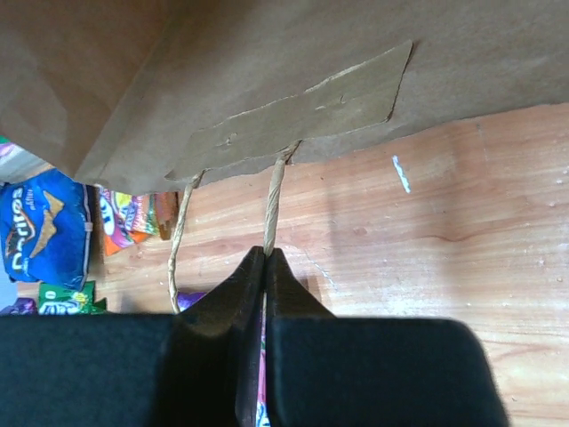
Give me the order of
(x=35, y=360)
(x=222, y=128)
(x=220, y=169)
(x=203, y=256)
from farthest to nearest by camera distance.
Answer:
(x=203, y=256) → (x=222, y=128) → (x=220, y=169) → (x=35, y=360)

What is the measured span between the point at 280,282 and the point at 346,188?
0.519 ft

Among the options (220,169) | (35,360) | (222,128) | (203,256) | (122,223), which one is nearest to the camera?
(35,360)

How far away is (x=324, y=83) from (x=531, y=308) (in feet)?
0.526

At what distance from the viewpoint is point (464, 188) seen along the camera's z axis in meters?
0.202

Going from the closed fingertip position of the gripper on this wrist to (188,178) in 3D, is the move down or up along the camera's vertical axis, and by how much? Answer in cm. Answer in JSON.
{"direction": "up", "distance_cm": 3.8}

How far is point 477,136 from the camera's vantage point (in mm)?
199

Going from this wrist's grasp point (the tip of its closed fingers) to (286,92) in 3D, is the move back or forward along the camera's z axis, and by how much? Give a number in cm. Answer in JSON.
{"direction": "forward", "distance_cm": 3.8}

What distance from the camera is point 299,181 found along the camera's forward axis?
27.2 centimetres

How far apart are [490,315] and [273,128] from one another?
158 mm

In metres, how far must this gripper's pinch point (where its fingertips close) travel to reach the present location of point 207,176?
0.063

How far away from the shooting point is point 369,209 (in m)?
0.237

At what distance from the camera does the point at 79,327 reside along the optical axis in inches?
1.28

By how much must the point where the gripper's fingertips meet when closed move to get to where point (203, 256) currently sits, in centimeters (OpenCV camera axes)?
(-7.0, 2.5, 18.7)

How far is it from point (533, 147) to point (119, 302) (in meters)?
0.437

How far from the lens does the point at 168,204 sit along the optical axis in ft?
1.137

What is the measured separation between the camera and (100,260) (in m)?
0.454

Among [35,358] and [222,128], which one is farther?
[222,128]

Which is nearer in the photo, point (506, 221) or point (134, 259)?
point (506, 221)

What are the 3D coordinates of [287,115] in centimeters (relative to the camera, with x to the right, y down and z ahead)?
(0.3, -4.7, 17.0)

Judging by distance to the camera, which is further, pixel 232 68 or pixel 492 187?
pixel 232 68

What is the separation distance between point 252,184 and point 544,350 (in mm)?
225

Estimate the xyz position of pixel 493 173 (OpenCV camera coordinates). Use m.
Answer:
(0.120, -0.021, 0.194)

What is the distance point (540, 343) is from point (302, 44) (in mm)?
204

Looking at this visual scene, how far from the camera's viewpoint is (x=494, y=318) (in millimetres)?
191

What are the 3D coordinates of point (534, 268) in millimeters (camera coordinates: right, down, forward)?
(134, 30, 181)

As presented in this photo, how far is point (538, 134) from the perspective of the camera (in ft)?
0.598
